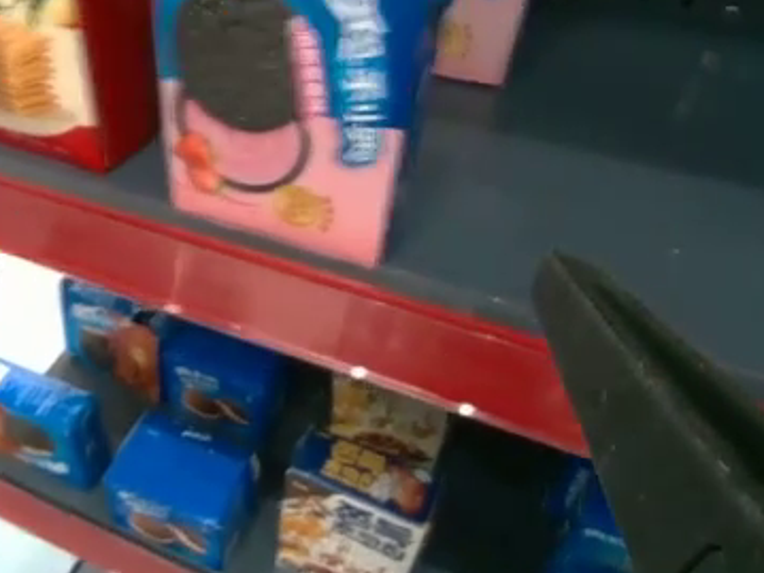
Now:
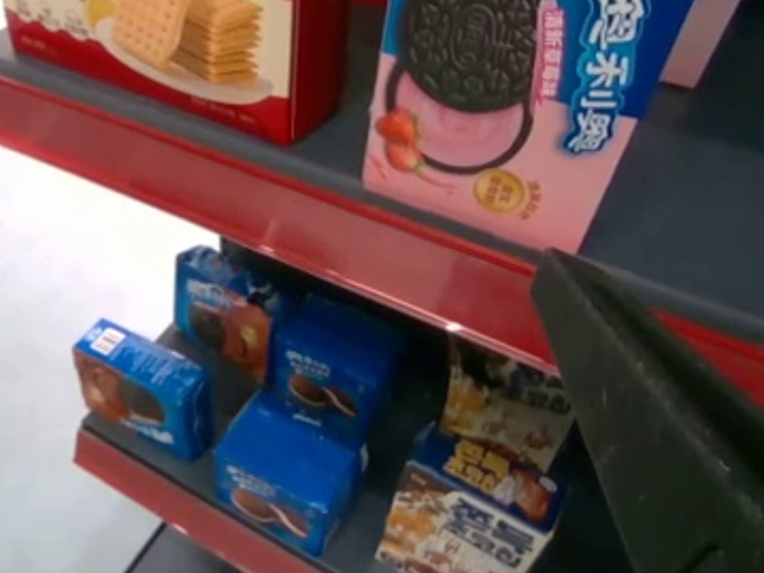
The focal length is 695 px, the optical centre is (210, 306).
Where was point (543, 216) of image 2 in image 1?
[340, 228]
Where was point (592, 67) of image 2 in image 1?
[346, 82]
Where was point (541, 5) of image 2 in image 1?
[290, 25]
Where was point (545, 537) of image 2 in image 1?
[422, 529]
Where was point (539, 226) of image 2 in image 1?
[338, 238]
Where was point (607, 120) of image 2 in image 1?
[373, 132]
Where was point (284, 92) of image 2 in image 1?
[88, 121]
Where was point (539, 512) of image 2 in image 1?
[414, 505]
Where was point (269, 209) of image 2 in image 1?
[89, 240]
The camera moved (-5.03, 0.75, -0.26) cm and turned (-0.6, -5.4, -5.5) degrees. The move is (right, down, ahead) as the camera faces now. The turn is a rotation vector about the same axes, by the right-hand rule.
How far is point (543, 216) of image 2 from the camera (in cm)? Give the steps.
In image 1: (340, 228)
Lens distortion: small
Corrected for the turn = (340, 228) rotated by (0.6, 5.4, 5.5) degrees = (417, 235)
Shift in x = 417 - 543 = -126 px
Pixels from centre = 417 - 210 = 207 px
Depth = (focal length × move right - pixels from centre × move ahead) / shift = (695 × (-5.03) - 207 × (-0.26)) / (-126) = (-3495.85 - (-53.82)) / (-126) = -3442.03 / (-126) = 27.3 cm
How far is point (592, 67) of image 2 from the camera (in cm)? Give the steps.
In image 1: (346, 82)
Lens distortion: small
Corrected for the turn = (346, 82) rotated by (0.6, 5.4, 5.5) degrees = (438, 86)
Shift in x = 438 - 592 = -154 px
Pixels from centre = 438 - 210 = 228 px
Depth = (focal length × move right - pixels from centre × move ahead) / shift = (695 × (-5.03) - 228 × (-0.26)) / (-154) = (-3495.85 - (-59.28)) / (-154) = -3436.57 / (-154) = 22.3 cm
